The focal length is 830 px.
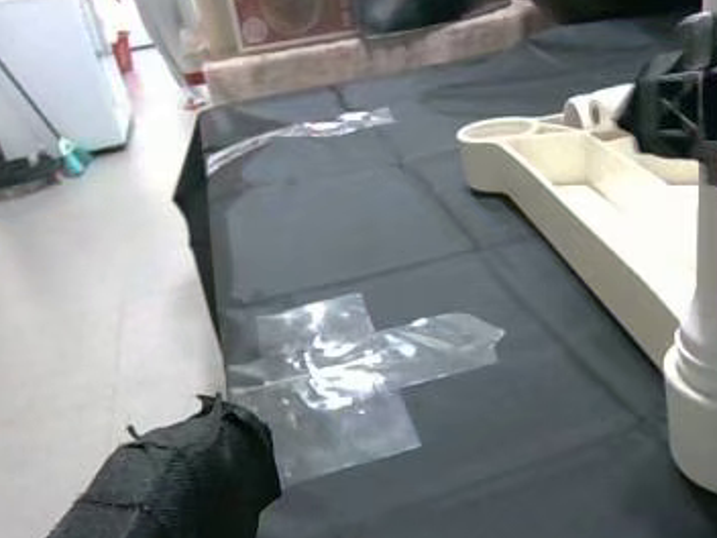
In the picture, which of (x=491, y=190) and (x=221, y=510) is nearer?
(x=221, y=510)

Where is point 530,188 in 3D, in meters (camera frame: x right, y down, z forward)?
(0.104, -0.048, 0.500)

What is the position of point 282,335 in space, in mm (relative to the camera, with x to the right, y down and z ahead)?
(-38, 35, 434)

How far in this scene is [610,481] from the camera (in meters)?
0.277

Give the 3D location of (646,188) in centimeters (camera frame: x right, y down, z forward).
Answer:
(16.4, -4.6, 46.1)

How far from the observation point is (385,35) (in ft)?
4.273

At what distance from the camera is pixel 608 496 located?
0.271 metres

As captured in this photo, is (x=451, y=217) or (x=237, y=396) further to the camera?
(x=451, y=217)

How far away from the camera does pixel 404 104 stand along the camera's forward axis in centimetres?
84.4

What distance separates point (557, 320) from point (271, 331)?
0.486 feet

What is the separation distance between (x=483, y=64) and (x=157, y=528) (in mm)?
925

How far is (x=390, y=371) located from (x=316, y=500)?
0.089m

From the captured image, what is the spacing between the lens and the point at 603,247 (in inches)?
15.12

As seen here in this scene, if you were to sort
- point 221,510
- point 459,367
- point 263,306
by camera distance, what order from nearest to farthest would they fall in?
point 221,510 < point 459,367 < point 263,306

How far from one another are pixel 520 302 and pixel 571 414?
107 mm

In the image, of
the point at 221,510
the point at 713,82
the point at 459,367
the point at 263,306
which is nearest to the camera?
the point at 221,510

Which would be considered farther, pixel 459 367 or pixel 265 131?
pixel 265 131

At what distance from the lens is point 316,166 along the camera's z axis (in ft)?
2.316

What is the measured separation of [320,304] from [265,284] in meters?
0.055

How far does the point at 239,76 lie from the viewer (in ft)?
4.235

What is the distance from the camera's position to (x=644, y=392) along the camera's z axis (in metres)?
0.324

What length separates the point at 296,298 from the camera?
47.2cm

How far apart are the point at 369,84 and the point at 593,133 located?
48.0 cm
